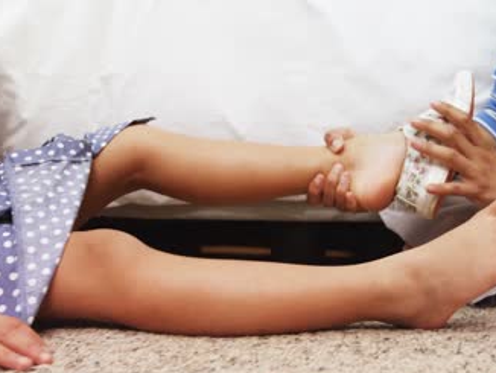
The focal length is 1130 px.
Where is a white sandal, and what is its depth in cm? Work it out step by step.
Position in the image: (425, 165)
Edges: (406, 210), (464, 70)
Size in the image = sqrt((464 - 406)**2 + (210 - 70)**2) = 152 px
Real size ~ 16.0 cm
Distance = focal length * real size / size in the image = 1130 * 16.0 / 152 = 118.9 cm
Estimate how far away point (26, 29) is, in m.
1.332
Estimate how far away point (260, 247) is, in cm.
141.9
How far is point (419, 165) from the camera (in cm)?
119.7
